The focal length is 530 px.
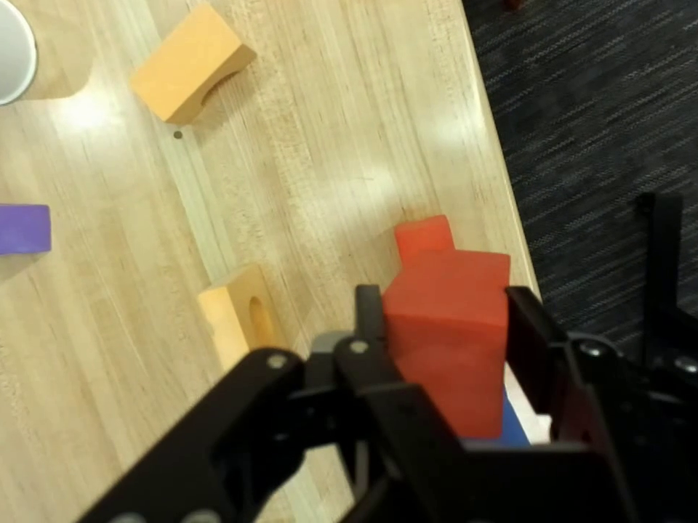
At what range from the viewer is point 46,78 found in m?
0.407

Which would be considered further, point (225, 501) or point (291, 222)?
point (291, 222)

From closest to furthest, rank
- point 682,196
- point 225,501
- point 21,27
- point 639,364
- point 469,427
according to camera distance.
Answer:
point 225,501
point 469,427
point 21,27
point 682,196
point 639,364

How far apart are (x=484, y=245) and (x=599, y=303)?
113.8 cm

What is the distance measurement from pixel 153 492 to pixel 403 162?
0.327 metres

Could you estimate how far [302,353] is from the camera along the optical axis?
1.371 ft

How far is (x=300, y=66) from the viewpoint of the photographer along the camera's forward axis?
0.380 metres

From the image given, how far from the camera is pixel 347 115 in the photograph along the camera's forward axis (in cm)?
38.1

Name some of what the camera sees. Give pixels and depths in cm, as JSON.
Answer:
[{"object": "tabletop", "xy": [107, 333], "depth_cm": 43.6}]

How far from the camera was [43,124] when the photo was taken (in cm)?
41.2

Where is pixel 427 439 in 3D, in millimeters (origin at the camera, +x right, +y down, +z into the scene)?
(13, 29, 87)

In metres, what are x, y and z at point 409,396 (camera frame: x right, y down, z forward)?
(0.011, 0.025, 0.099)

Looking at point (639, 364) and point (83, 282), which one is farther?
point (639, 364)

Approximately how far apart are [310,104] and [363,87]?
4.0 cm

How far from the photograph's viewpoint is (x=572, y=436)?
11.1cm

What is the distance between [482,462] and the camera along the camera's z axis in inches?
3.18

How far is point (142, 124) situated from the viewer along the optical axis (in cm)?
40.2

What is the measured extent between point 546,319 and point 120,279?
368mm
